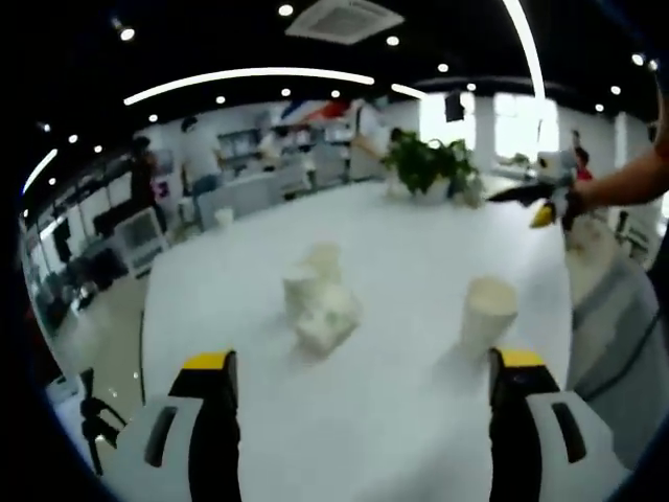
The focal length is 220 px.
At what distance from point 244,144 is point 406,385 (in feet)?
17.395

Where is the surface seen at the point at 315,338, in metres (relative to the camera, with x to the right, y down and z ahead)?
(-0.054, 0.104, 0.270)

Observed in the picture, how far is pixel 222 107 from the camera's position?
3.367m

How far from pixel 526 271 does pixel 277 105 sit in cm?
582.0

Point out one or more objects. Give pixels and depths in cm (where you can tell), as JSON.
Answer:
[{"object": "single upright paper cup", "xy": [488, 312], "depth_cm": 20.2}, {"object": "green leafy potted plant", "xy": [429, 165], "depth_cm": 75.9}, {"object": "long bench", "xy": [397, 418], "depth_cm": 19.8}, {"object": "bare forearm", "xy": [632, 180]}]

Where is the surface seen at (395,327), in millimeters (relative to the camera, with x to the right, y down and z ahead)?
(59, 109, 328)

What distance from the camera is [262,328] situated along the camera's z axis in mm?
340

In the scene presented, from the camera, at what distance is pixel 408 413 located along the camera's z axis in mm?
202

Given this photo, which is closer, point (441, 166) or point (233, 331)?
point (233, 331)

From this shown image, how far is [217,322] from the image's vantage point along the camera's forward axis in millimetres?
351

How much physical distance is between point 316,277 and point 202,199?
870 mm

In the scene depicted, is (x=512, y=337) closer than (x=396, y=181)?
Yes

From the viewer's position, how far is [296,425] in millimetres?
195

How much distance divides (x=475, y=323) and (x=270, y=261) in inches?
19.37

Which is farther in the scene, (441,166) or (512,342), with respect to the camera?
(441,166)

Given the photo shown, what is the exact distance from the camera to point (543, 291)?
1.116 ft

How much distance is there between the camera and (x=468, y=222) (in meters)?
0.691

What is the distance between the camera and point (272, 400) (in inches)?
8.80
